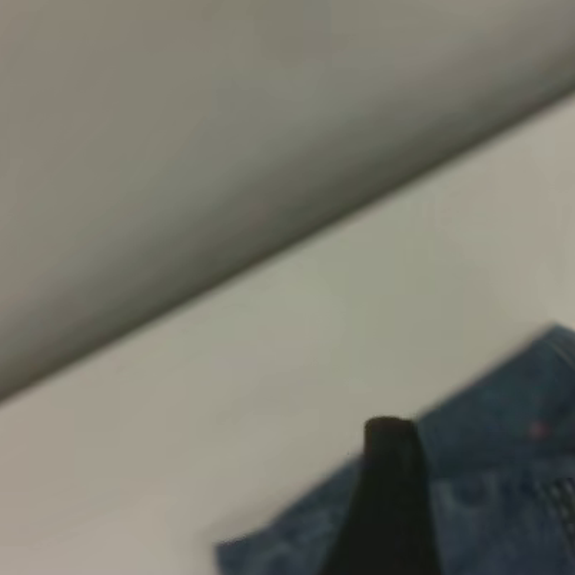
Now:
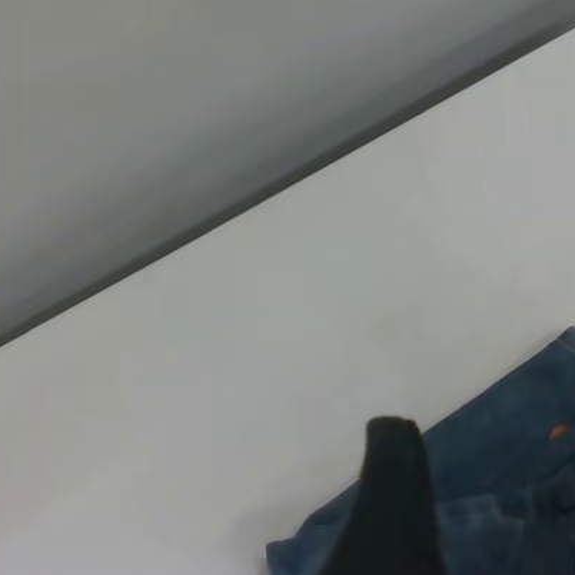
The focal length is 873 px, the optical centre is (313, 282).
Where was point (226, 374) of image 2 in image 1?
[254, 399]
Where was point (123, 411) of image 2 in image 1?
[145, 434]
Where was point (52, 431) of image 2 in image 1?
[70, 453]
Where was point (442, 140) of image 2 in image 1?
[492, 162]
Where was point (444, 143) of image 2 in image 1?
[493, 165]
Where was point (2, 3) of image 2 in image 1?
[32, 5]
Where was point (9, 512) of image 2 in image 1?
[21, 537]
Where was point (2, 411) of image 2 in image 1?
[20, 429]
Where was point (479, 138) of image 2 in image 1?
[531, 160]
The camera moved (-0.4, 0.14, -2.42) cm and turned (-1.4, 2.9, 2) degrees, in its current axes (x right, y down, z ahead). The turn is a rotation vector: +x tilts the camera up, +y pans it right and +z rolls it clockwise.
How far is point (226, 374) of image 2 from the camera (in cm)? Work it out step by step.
Match in image 1: (254, 399)
Lens distortion: small
With the camera's turn undone = (254, 399) rotated by (1.4, -2.9, -2) degrees = (213, 381)
Shift in x = 213 - 226 = -13 px
Pixels from centre = 213 - 313 = -100 px
Depth = (focal length * move right - pixels from centre * move ahead) / shift = (873 * (-0.4) - (-100) * (-2.42)) / (-13) = (-349.2 - 242) / (-13) = -591.2 / (-13) = 45.5 cm
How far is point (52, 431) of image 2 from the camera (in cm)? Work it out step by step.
Match in image 1: (70, 453)
Lens distortion: small
With the camera's turn undone = (70, 453) rotated by (1.4, -2.9, -2) degrees = (29, 443)
Shift in x = 29 - 52 = -23 px
Pixels from centre = 29 - 313 = -284 px
Depth = (focal length * move right - pixels from centre * move ahead) / shift = (873 * (-0.4) - (-284) * (-2.42)) / (-23) = (-349.2 - 687.28) / (-23) = -1036.48 / (-23) = 45.1 cm
